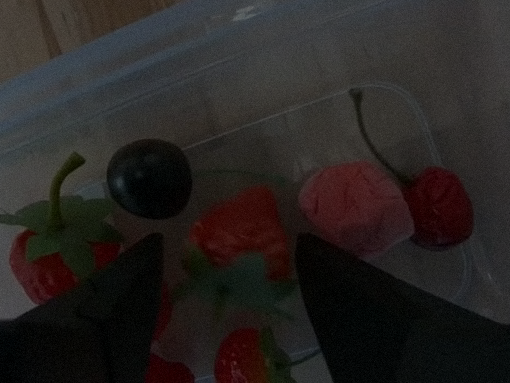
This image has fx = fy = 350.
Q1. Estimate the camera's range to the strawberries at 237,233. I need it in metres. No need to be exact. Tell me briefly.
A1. Its depth is about 0.10 m.

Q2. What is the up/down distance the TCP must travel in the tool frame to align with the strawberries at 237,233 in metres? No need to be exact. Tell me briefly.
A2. 0.01 m up.

